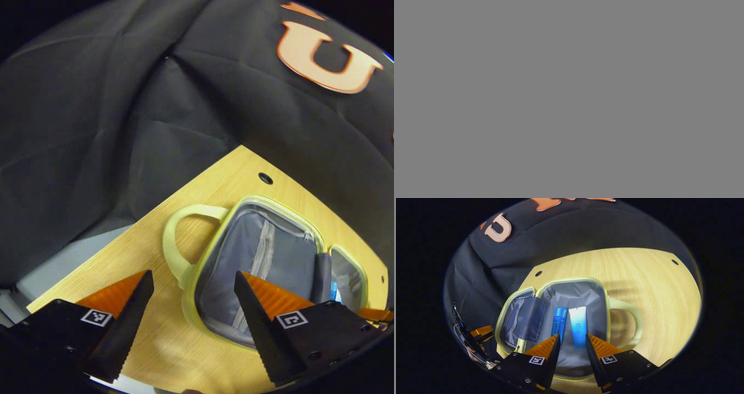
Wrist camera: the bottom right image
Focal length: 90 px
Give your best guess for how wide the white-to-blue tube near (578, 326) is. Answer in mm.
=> 38 millimeters
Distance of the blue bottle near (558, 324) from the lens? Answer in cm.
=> 21.7 centimeters
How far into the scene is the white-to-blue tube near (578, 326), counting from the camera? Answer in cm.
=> 20.0 centimeters
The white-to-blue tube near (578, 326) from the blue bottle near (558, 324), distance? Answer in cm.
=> 5.2 centimeters
